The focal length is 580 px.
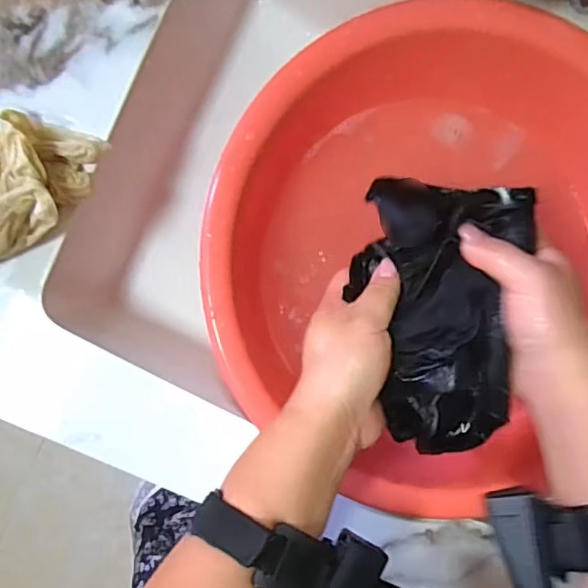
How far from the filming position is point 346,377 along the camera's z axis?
1.066 ft

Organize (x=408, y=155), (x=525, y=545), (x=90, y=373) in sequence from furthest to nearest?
1. (x=408, y=155)
2. (x=90, y=373)
3. (x=525, y=545)

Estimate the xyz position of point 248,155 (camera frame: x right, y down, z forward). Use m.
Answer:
(-0.030, -0.089, 0.405)

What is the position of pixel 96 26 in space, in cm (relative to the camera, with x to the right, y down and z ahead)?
(-12.6, -16.7, 40.5)

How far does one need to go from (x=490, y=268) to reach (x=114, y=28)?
0.933 feet

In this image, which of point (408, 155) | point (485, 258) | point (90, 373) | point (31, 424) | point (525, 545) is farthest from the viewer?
point (408, 155)

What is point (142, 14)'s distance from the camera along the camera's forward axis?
0.408 metres

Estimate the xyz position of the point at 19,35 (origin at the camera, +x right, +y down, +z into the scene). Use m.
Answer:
(-0.173, -0.160, 0.401)

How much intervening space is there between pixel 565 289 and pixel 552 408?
6.8 cm

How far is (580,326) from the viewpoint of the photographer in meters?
0.318

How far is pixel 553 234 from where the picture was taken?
507 millimetres

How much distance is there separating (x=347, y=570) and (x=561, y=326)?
0.184 metres

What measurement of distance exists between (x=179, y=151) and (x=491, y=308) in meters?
0.286

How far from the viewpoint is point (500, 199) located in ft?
1.215

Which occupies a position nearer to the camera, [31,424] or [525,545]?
[525,545]

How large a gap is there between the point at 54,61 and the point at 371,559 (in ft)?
1.221

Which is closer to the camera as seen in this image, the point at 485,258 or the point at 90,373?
the point at 485,258

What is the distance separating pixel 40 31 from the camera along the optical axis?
0.402 meters

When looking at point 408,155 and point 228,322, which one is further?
point 408,155

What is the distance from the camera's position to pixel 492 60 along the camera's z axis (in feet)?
1.499

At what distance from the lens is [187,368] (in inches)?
17.12

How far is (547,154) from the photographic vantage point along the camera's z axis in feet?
1.589

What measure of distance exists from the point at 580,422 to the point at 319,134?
0.934 feet
